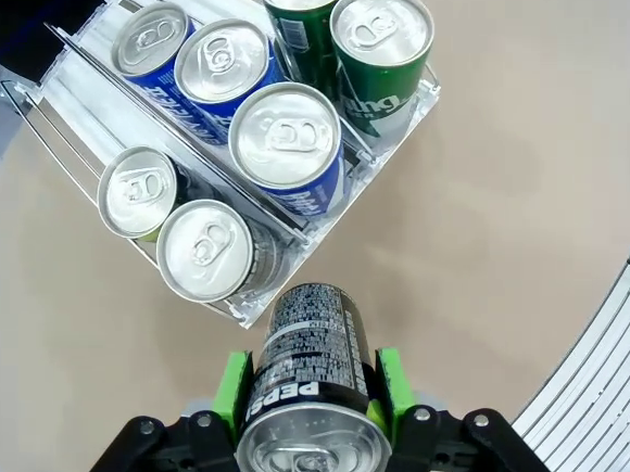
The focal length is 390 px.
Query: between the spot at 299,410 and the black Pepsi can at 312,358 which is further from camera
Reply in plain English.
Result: Of the spot at 299,410 and the black Pepsi can at 312,358, the one sitting further away is the black Pepsi can at 312,358.
